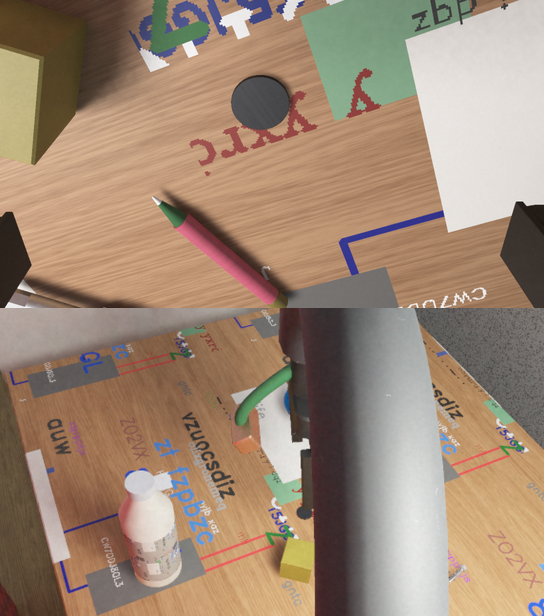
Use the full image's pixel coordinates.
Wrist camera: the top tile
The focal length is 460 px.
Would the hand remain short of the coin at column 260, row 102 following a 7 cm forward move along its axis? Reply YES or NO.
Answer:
YES
